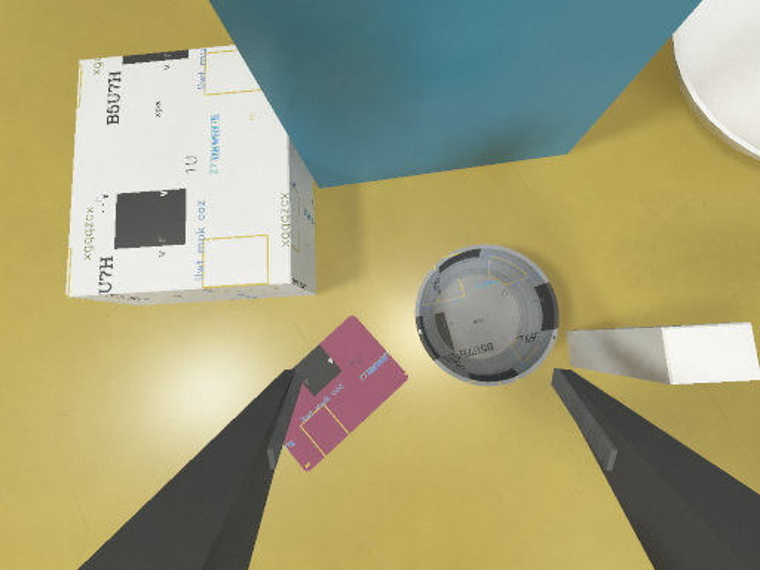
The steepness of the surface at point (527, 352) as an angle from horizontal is 70°.
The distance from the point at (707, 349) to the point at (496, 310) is 11 cm.
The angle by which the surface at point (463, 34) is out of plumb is 0°.
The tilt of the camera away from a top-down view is 9°.
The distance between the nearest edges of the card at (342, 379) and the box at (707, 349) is 10 cm.
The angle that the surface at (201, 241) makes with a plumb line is 90°.
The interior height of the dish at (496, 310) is 3 cm.
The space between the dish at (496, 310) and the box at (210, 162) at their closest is 6 cm.
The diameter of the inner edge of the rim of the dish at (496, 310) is 7 cm.
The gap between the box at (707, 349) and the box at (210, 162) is 16 cm.
